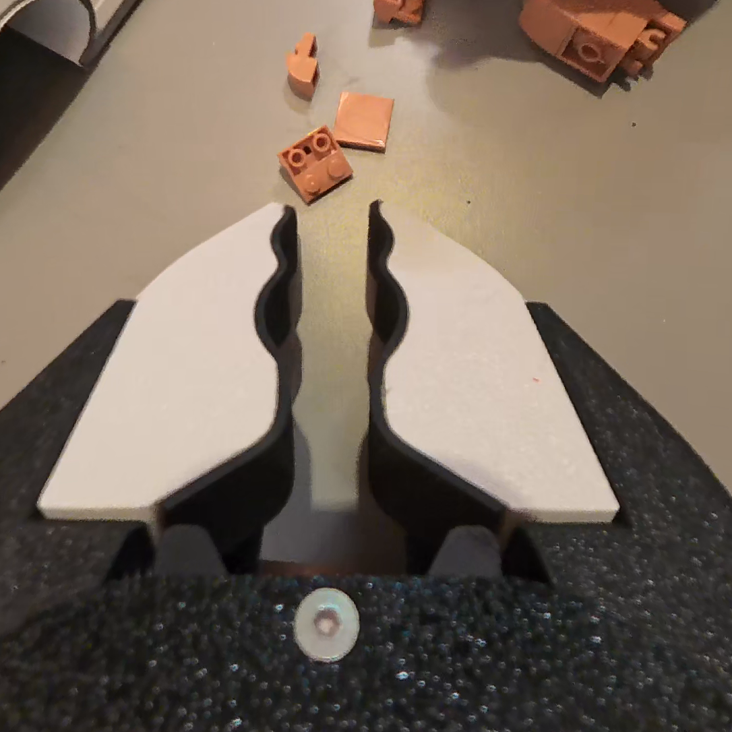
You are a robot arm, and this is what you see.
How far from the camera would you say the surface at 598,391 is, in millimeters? approx. 82 mm
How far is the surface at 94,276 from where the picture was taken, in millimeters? approx. 148 mm
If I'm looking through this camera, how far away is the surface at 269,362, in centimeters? approx. 8 cm
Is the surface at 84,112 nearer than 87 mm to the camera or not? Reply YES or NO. NO
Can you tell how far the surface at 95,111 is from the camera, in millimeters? approx. 149 mm
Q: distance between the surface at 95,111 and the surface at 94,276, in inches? approx. 2 in
